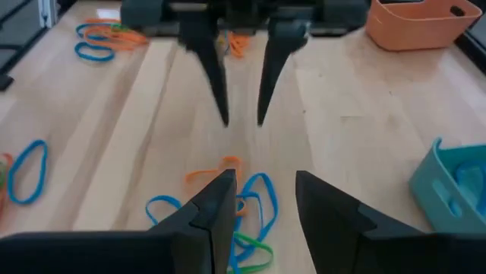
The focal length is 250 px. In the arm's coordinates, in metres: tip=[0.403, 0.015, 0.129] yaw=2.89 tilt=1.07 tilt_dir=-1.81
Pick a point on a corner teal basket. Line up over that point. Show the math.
Corner teal basket: pixel (448, 201)
Going straight down, the gripper lands at: (259, 260)
Offset right in the image ≈ 0.161 m
Offset up in the image ≈ 0.037 m
Image right, in the arm's axes = (cos(yaw), sin(yaw)) = (cos(2.89), sin(2.89)) = (-0.969, 0.249)
Image up, in the arm's axes = (-sin(yaw), cos(yaw)) = (-0.249, -0.969)
Move = offset right × image right + offset up × image up = 0.161 × (-0.969, 0.249) + 0.037 × (-0.249, -0.969) = (-0.165, 0.004) m
Target = tip + move = (0.403, 0.015) + (-0.165, 0.004) = (0.238, 0.019) m
Length of the move = √((-0.165)² + 0.004²) = 0.165 m
Lined up before the move (within 0.02 m)? 0.165 ≥ 0.02, so no
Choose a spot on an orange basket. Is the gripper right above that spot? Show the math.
Orange basket: pixel (422, 25)
Going straight down, the gripper lands at: (259, 260)
Offset right in the image ≈ 0.262 m
Offset up in the image ≈ 0.319 m
Image right, in the arm's axes = (cos(yaw), sin(yaw)) = (cos(2.89), sin(2.89)) = (-0.969, 0.249)
Image up, in the arm's axes = (-sin(yaw), cos(yaw)) = (-0.249, -0.969)
Move = offset right × image right + offset up × image up = 0.262 × (-0.969, 0.249) + 0.319 × (-0.249, -0.969) = (-0.333, -0.244) m
Target = tip + move = (0.403, 0.015) + (-0.333, -0.244) = (0.070, -0.229) m
Length of the move = √((-0.333)² + (-0.244)²) = 0.413 m
Lined up (within 0.02 m)? 0.413 ≥ 0.02, so no
